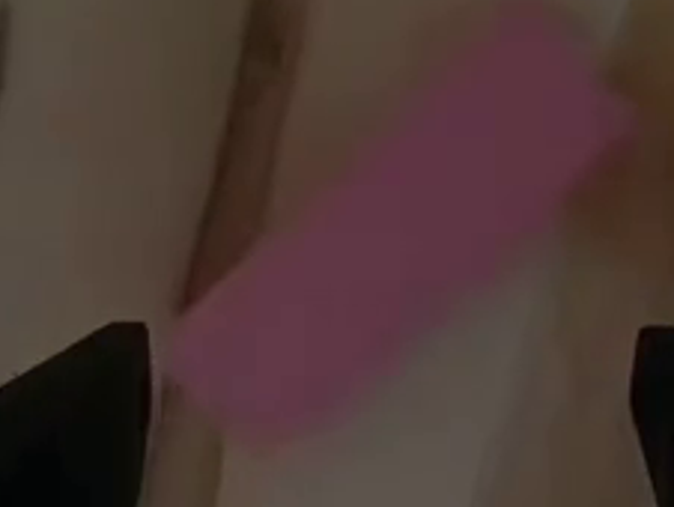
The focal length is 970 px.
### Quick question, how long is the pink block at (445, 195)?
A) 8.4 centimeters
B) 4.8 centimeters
A

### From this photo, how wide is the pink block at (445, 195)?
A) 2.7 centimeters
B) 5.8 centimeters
A

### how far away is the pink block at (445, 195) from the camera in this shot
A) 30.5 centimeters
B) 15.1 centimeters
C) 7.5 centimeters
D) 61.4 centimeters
B

